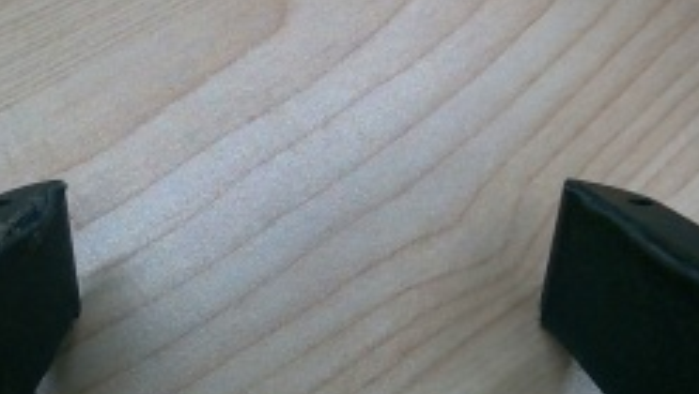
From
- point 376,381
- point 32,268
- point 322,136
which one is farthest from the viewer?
point 322,136

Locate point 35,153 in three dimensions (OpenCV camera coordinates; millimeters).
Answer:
(-57, -8, 106)

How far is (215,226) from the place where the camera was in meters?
0.104

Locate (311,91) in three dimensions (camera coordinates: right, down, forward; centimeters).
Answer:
(-0.8, -2.0, 12.0)

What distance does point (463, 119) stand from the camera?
122mm

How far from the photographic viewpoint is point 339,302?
3.97 inches

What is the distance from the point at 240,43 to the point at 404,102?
0.035m

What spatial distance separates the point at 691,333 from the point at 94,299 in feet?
0.268

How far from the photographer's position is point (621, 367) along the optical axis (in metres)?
0.078

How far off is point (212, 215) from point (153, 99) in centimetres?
2.8

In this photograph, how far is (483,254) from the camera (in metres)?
0.109

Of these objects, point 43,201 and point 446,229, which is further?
point 446,229

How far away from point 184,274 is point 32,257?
2.8 centimetres

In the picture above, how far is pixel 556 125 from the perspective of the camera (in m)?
0.124

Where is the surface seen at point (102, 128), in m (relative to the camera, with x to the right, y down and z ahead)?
(-0.046, -0.013, 0.110)

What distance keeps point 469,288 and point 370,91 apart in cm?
4.3

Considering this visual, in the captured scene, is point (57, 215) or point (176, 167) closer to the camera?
point (57, 215)

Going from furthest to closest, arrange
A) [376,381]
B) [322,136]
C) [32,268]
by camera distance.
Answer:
[322,136] → [376,381] → [32,268]

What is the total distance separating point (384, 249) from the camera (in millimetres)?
107

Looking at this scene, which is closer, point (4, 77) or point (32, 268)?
point (32, 268)

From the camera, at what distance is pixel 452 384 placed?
0.319ft

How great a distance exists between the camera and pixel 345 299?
3.98 inches

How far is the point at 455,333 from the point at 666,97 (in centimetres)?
6.8
